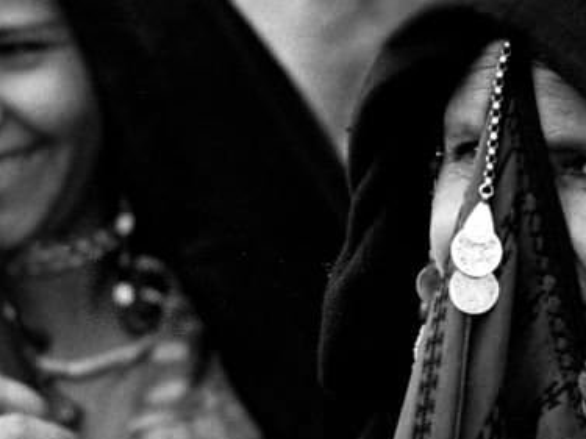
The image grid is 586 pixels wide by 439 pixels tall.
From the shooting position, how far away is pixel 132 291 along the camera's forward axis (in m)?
3.78

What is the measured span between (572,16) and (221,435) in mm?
1271

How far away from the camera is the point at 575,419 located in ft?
8.54

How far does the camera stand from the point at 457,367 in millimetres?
2561

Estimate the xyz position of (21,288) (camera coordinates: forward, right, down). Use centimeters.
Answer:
(377, -35, 9)

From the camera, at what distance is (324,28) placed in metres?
4.91

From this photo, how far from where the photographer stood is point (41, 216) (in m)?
3.73

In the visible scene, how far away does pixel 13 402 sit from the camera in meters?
3.39

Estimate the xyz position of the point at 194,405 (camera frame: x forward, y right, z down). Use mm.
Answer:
(3717, -123, 233)

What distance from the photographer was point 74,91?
12.1 ft

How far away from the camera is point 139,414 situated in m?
3.71

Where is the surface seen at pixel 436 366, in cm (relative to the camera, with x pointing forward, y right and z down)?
(257, 12, 13)

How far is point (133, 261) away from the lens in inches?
150
